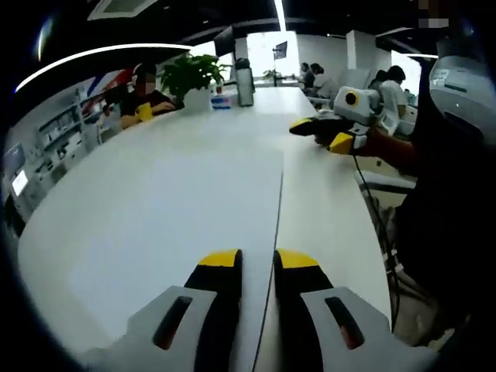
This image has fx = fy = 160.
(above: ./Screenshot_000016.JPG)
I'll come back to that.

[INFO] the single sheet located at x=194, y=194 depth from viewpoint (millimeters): 190
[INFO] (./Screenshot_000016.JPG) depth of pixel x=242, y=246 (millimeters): 128
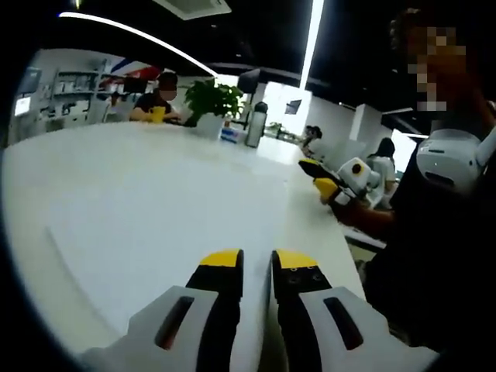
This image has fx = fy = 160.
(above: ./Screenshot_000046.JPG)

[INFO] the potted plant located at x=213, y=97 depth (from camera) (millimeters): 702
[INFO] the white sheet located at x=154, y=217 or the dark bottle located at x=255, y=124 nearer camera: white sheet
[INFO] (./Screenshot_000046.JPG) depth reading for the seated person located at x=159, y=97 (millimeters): 967
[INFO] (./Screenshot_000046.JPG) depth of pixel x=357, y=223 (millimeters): 319
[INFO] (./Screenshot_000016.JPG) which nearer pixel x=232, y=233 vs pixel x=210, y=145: pixel x=232, y=233
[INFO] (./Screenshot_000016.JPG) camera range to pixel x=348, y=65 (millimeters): 3433
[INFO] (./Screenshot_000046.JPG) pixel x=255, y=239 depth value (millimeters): 175
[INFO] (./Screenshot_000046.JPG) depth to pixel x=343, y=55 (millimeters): 2293
